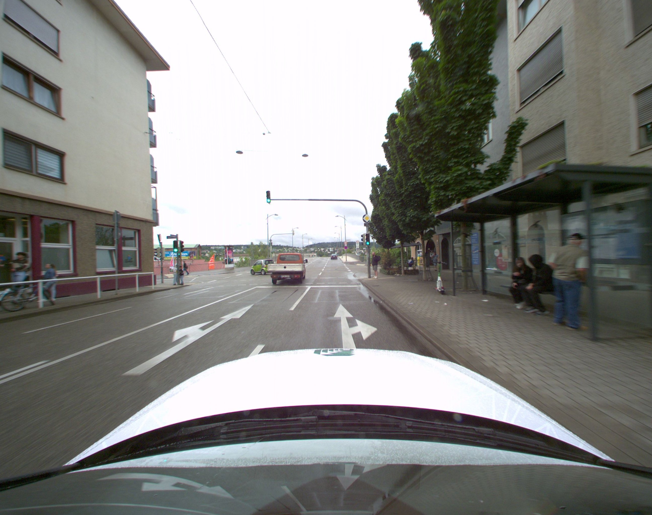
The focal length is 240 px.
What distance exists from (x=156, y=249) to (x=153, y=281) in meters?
4.98

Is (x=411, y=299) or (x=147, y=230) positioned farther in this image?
(x=147, y=230)

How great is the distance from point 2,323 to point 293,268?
10409 mm

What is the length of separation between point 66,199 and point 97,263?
348 cm

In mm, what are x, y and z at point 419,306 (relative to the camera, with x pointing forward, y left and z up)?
(6938, -2526, -1408)

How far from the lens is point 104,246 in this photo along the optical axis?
1389 cm

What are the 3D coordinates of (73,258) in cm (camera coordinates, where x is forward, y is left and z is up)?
(1221, 1288, -10)

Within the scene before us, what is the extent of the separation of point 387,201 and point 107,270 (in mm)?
17818

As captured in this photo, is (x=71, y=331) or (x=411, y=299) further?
(x=411, y=299)

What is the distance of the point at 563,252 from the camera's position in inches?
178

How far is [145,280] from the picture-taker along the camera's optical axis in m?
16.5

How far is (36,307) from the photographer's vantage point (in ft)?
29.7

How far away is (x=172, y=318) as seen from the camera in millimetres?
6410

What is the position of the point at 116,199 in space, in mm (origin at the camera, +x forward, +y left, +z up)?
(14549, 12764, 3321)

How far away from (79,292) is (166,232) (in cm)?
619

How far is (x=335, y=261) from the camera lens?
50.2 m

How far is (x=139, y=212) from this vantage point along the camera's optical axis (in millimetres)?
16290

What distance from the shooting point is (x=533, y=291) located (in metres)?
5.47

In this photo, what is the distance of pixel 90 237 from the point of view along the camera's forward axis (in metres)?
12.9

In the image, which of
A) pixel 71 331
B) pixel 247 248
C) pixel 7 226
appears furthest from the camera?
pixel 247 248

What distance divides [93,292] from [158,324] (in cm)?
1103

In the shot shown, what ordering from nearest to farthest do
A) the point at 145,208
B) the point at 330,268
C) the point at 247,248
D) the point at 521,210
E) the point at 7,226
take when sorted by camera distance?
1. the point at 521,210
2. the point at 7,226
3. the point at 145,208
4. the point at 330,268
5. the point at 247,248

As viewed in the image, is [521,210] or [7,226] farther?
[7,226]
